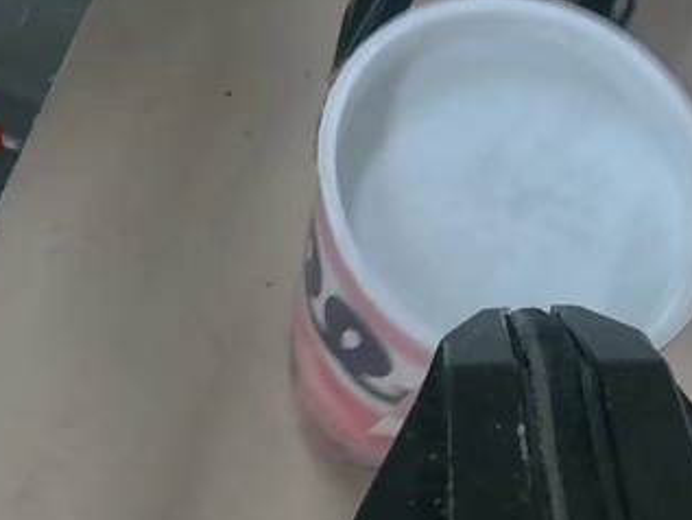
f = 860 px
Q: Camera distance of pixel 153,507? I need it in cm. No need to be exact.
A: 24 cm, roughly.
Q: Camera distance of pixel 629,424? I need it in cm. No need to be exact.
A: 7 cm, roughly.
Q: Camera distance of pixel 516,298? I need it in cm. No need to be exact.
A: 14 cm, roughly.
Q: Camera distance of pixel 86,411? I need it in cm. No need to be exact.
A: 25 cm, roughly.
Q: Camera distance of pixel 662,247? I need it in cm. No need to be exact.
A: 14 cm, roughly.
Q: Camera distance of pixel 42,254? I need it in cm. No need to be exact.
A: 26 cm, roughly.
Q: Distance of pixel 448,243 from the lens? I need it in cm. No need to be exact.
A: It's about 14 cm away.
